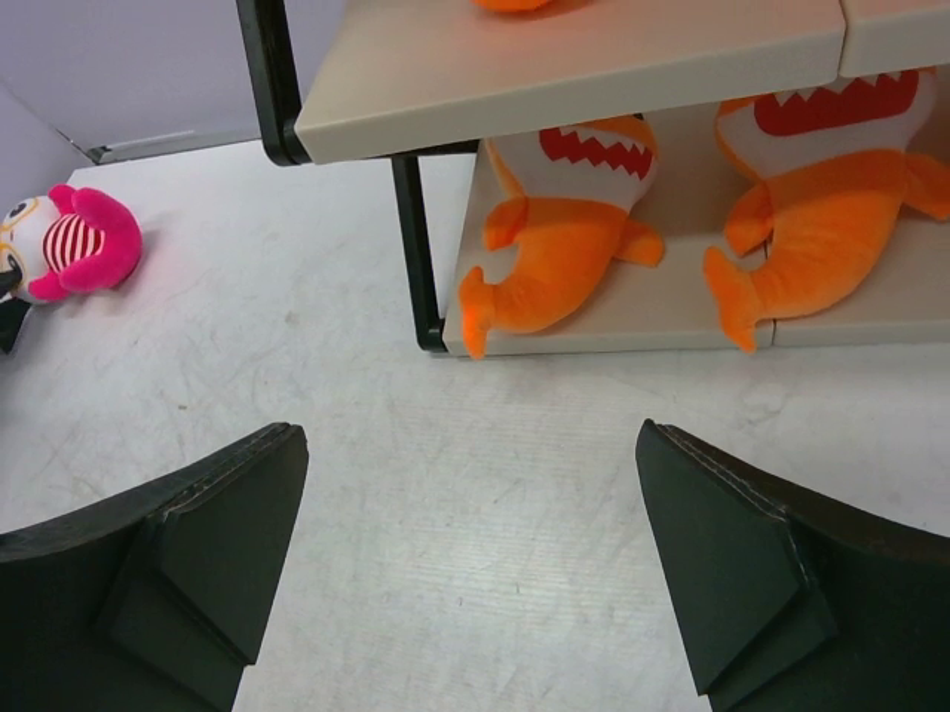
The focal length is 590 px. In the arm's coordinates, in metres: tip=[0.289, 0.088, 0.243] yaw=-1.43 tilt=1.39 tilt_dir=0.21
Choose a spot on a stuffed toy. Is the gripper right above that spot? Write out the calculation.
Stuffed toy: at (829, 166)
Going straight down, the gripper lands at: (609, 574)
Error right in the image ≈ 0.164 m
Error up in the image ≈ 0.209 m
Image right, in the arm's axes = (cos(yaw), sin(yaw)) = (cos(-1.43), sin(-1.43)) = (0.140, -0.990)
Image up, in the arm's axes = (-sin(yaw), cos(yaw)) = (0.990, 0.140)
Move = error right × image right + error up × image up = 0.164 × (0.140, -0.990) + 0.209 × (0.990, 0.140) = (0.230, -0.133) m
Goal = tip + move = (0.289, 0.088) + (0.230, -0.133) = (0.519, -0.045) m
Distance to move = √(0.230² + (-0.133)²) = 0.266 m
Lined up (within 0.02 m)? 0.266 ≥ 0.02, so no
